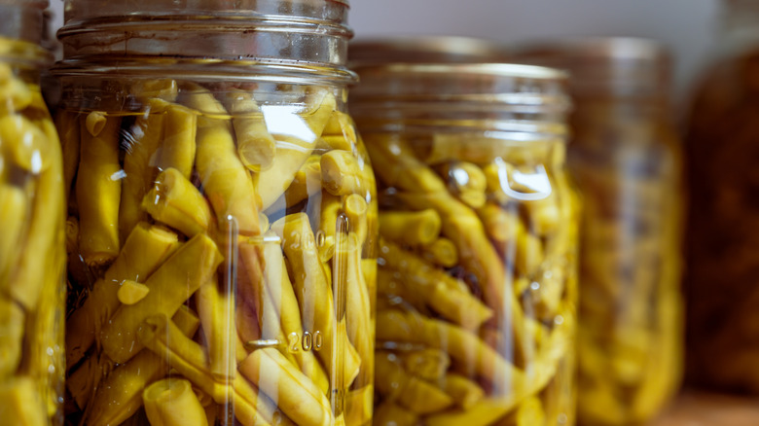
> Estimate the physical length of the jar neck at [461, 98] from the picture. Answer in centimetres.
Probably 7.1 centimetres.
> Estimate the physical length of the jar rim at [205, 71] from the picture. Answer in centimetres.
Probably 8.0 centimetres.
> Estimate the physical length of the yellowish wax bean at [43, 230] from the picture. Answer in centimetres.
Probably 4.5 centimetres.
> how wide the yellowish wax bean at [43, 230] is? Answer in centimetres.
I'd estimate 0.9 centimetres.
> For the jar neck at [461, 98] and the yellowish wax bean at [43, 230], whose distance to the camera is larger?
That would be the jar neck.
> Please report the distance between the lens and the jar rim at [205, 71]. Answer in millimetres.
About 345 millimetres from the camera.
